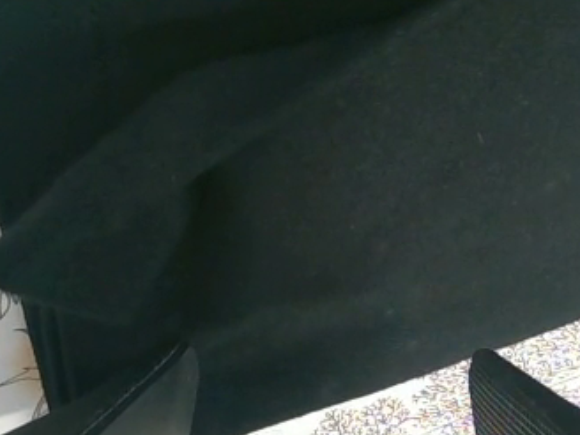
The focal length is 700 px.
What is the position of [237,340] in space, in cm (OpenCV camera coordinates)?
(-1.1, 2.7, 15.0)

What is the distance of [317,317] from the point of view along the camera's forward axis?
0.512ft

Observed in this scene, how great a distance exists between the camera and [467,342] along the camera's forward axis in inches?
7.24

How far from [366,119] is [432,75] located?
16 mm

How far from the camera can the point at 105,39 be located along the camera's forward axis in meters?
0.110

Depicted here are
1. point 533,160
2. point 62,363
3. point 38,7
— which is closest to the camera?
point 38,7

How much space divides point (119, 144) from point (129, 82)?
0.010 metres

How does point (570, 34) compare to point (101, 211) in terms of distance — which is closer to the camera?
point (101, 211)

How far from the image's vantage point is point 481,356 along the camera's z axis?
13.4 cm

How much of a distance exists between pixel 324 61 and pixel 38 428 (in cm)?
7.7

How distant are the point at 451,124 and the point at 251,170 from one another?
0.144 ft

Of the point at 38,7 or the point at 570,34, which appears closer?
the point at 38,7

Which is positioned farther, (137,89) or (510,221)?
(510,221)

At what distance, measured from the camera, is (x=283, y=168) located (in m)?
0.134

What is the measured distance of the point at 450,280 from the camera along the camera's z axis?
0.168 m

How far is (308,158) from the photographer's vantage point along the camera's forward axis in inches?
5.32

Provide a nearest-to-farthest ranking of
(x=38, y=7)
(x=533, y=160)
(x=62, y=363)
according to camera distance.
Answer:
1. (x=38, y=7)
2. (x=62, y=363)
3. (x=533, y=160)

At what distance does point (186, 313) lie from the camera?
0.143m

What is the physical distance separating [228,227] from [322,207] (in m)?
0.020

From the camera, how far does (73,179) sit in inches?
4.53

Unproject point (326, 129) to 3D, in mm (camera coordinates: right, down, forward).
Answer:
(7, -16, 133)

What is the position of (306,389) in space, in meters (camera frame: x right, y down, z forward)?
(0.004, 0.042, 0.168)

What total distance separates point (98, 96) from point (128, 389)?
4.8cm
